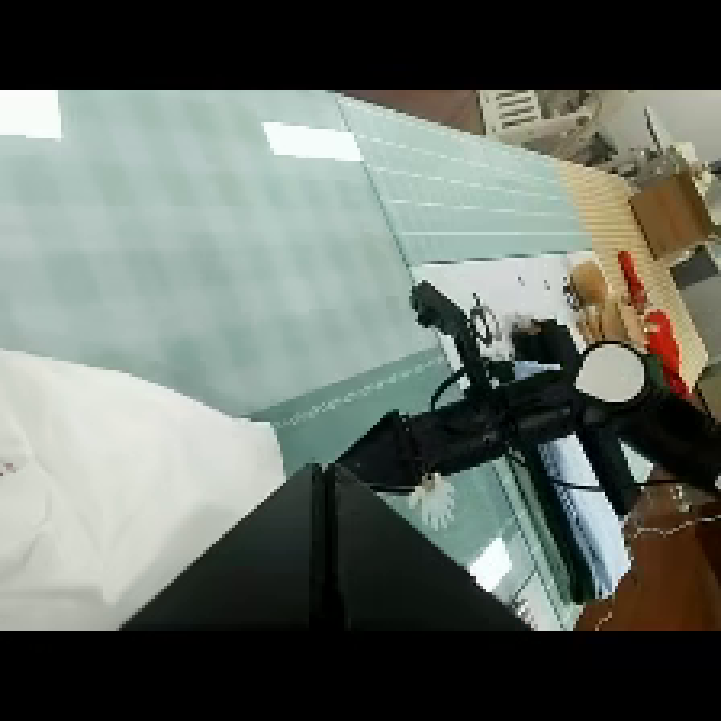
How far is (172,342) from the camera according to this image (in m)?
0.606

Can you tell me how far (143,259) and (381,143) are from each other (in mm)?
593

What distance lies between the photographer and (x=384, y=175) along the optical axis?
107.5 cm

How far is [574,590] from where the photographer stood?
1017 mm

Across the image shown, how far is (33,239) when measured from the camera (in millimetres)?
533

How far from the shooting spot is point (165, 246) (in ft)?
2.105

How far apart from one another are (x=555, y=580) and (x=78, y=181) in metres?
0.754

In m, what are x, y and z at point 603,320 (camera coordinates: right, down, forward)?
(0.581, -0.115, 1.680)

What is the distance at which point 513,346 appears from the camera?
1253 millimetres

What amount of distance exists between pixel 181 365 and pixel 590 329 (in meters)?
1.261

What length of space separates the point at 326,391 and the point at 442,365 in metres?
0.278

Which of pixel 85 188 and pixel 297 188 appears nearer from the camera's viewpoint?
pixel 85 188

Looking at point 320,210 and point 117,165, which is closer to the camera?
point 117,165

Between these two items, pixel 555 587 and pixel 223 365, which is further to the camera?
pixel 555 587

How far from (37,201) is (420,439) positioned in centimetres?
35.3

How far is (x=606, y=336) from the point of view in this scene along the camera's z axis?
1670mm

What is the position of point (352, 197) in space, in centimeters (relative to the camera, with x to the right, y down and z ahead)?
(2.0, -21.7, 95.6)

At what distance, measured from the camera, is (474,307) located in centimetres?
117.7

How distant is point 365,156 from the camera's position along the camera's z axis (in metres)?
1.046

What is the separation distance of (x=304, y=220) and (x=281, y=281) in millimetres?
111

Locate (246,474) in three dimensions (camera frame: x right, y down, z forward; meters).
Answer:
(-0.071, 0.080, 0.608)
